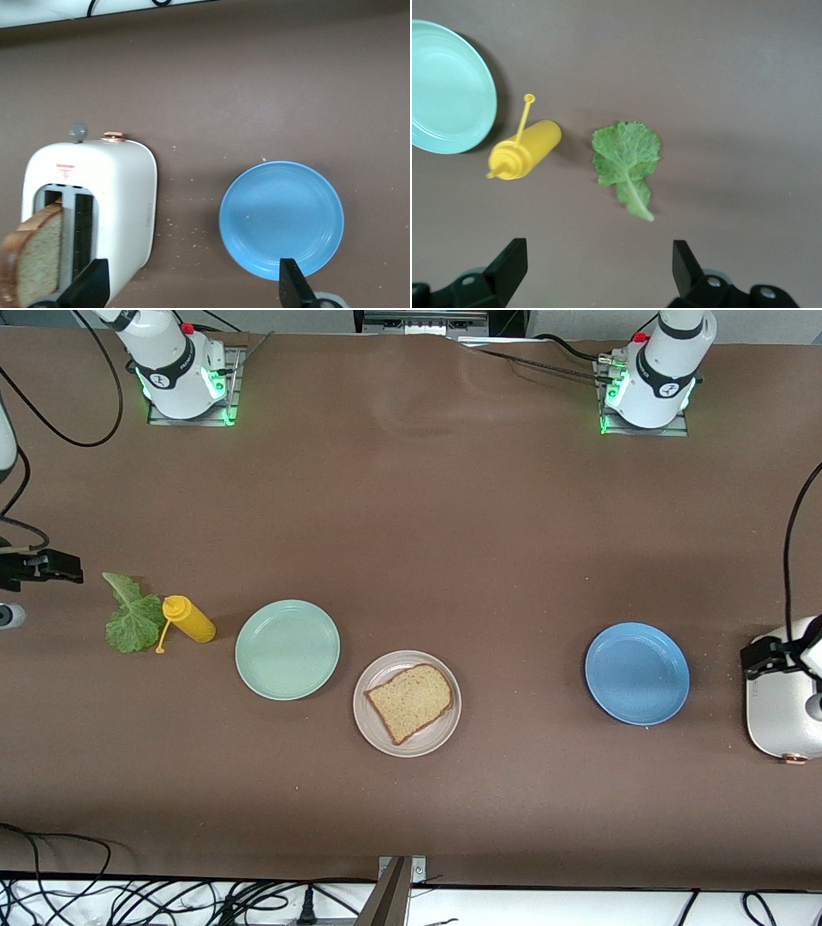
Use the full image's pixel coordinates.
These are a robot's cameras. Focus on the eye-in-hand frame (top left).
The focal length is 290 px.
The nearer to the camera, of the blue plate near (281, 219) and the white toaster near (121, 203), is the white toaster.
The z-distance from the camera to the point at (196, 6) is 48 centimetres.
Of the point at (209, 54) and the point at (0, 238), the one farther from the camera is the point at (0, 238).
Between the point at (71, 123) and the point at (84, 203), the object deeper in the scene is the point at (71, 123).
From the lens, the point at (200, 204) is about 50 centimetres away.
